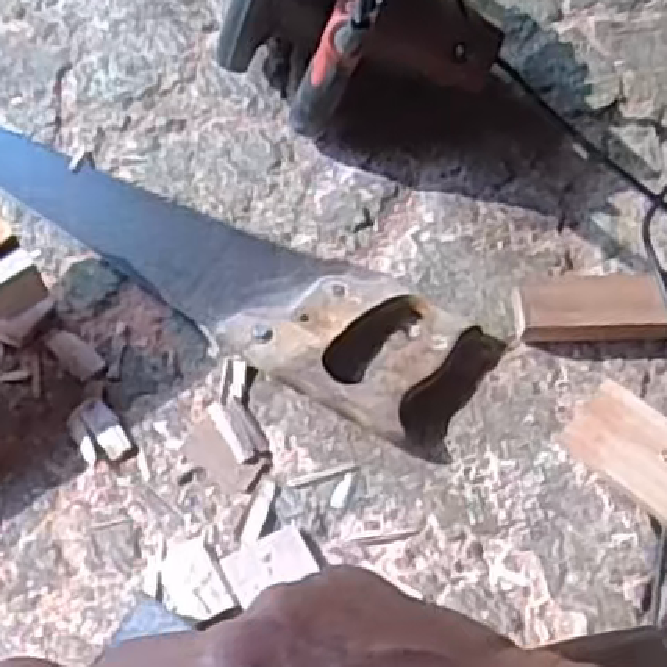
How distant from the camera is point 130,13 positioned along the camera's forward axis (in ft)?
3.173

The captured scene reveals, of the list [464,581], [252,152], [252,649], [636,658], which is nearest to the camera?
[252,649]

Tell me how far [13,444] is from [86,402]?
0.201 feet

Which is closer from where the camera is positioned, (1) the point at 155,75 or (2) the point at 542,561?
(2) the point at 542,561

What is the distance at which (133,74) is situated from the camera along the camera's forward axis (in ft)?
3.069

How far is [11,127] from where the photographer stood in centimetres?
92.1

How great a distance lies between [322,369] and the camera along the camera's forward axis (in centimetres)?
77.2

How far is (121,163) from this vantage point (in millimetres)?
895

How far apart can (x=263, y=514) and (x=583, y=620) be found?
237mm

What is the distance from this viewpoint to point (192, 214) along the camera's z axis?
2.866ft

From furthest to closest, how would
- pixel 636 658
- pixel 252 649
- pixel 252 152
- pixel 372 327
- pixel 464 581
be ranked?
pixel 252 152
pixel 372 327
pixel 464 581
pixel 636 658
pixel 252 649

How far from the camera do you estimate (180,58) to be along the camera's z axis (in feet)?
3.089

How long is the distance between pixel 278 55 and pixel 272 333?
28.9 centimetres

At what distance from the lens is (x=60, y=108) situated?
92.3 cm

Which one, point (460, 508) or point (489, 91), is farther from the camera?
point (489, 91)

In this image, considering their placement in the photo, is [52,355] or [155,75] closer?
[52,355]

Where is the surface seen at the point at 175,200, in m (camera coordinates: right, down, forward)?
(-0.132, -0.111, 0.880)

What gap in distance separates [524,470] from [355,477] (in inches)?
4.91

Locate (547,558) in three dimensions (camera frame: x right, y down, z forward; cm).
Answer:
(15.3, 16.1, 73.6)

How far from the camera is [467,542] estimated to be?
74.6 centimetres

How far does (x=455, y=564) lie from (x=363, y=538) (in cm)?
6.9

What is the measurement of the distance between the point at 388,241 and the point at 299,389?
0.152 metres

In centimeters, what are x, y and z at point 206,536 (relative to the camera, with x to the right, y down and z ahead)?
(-9.1, 14.6, 74.9)
